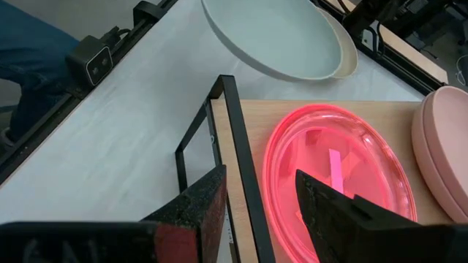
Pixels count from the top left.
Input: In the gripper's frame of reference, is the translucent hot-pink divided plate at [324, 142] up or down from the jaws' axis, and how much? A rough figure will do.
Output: down 3 centimetres
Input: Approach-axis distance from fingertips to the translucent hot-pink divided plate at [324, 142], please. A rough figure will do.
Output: 11 centimetres
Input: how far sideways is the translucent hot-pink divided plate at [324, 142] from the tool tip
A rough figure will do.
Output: right 7 centimetres
